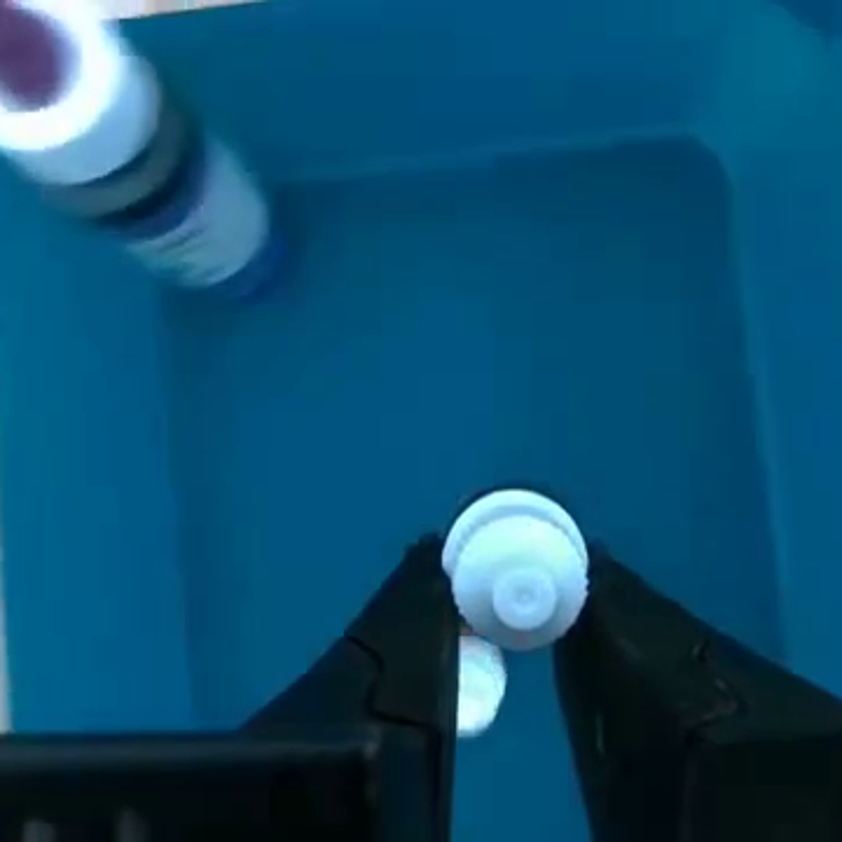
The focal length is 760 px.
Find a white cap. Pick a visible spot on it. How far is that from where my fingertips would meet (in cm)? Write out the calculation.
Where the fingertips would meet: at (495, 561), depth: about 11.0 cm
White cap: at (515, 541), depth: about 8.5 cm
Ahead = object depth - fingertip depth = 8.5 - 11.0 = -2.5 cm
Right of the fingertips: about 0.0 cm
Down from the fingertips: about -0.6 cm
Distance = sqrt(ahead^2 + right^2 + down^2) = sqrt((-2.5)^2 + 0.0^2 + (-0.6)^2) = 2.6 cm
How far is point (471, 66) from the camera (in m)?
0.188
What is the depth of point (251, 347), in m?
0.220
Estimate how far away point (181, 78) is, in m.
0.181
